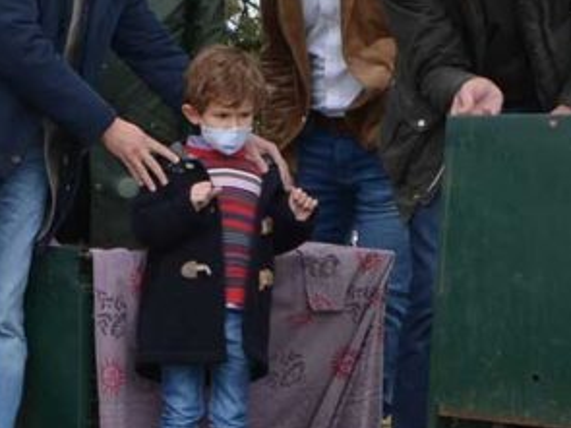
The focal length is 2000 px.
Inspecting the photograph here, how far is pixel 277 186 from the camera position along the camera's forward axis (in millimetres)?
5432

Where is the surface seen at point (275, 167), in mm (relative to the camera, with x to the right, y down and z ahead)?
(-25, -126, 5473)

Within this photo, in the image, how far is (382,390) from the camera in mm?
5989

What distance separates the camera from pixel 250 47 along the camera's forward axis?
40.0 ft

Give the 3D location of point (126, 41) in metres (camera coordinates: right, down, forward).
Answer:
(-0.45, -0.49, 5.78)

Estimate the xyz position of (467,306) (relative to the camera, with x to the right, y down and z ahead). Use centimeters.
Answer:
(43, 22, 476)

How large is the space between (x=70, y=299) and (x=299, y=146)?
2.82 feet

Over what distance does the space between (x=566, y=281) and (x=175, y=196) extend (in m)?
1.19

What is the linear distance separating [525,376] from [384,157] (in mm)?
956

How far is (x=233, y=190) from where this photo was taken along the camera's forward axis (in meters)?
5.38

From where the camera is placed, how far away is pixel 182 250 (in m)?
5.32

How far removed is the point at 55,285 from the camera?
5.54 meters

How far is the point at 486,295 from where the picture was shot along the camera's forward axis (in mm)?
4725

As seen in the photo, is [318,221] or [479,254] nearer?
[479,254]

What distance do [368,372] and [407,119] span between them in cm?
92

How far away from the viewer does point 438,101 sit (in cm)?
516

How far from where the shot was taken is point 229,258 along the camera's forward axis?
17.6 ft

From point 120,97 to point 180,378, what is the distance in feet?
3.23

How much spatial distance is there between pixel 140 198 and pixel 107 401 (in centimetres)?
56

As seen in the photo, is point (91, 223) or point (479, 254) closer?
point (479, 254)

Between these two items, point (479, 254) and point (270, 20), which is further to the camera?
point (270, 20)
